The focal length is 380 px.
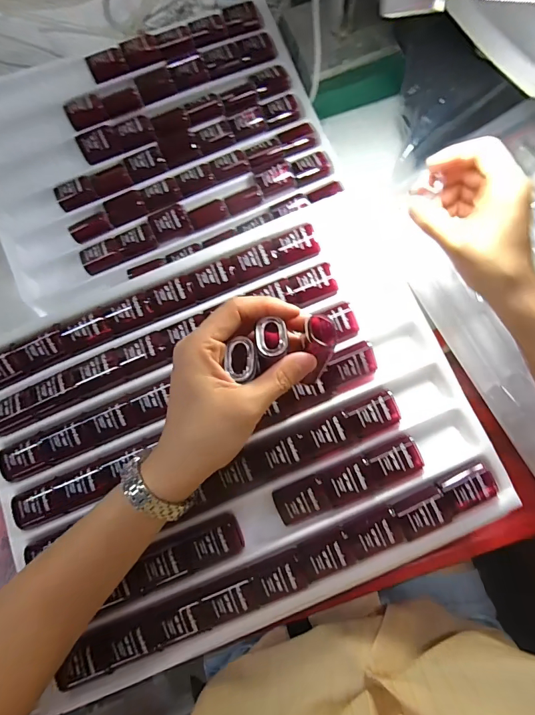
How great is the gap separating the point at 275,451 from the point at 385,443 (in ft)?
0.290

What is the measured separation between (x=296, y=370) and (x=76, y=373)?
0.213 metres

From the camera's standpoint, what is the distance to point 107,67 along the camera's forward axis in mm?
453

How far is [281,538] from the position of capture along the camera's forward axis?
0.984 feet

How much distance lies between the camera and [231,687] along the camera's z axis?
0.299m

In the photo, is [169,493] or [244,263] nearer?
[169,493]

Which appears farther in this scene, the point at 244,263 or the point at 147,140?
the point at 147,140

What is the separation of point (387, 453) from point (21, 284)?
1.419 feet

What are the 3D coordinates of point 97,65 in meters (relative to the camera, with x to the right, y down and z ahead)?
(-0.194, -0.335, 0.452)

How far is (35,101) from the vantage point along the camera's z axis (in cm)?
48.5

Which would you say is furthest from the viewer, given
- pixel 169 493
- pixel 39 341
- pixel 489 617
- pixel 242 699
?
pixel 489 617

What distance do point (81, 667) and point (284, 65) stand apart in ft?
2.080

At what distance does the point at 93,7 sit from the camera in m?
0.562

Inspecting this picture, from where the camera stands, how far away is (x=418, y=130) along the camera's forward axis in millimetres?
427

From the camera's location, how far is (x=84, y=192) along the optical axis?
0.451 m

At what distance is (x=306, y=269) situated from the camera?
33.5cm

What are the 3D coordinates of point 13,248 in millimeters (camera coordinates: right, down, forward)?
(-293, -126, 461)

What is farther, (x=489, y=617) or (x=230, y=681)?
(x=489, y=617)

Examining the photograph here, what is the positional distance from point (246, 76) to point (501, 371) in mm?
452

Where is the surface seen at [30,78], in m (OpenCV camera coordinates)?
(-0.288, -0.339, 0.484)

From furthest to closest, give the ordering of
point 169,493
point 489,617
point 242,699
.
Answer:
point 489,617 → point 242,699 → point 169,493

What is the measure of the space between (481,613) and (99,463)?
0.449m

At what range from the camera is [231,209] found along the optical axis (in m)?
0.429
